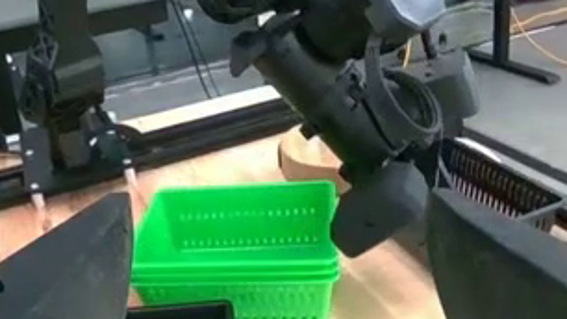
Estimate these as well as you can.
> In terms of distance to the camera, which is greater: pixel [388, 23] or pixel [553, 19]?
pixel [553, 19]
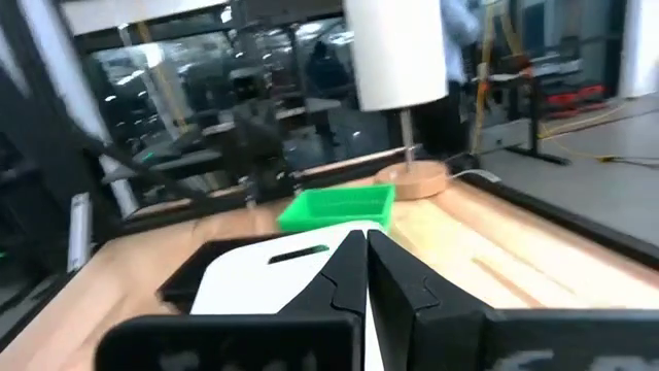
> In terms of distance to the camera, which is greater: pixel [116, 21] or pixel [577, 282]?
pixel [116, 21]
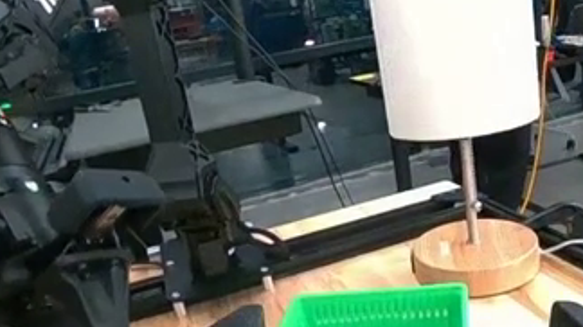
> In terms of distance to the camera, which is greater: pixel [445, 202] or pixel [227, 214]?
pixel [445, 202]
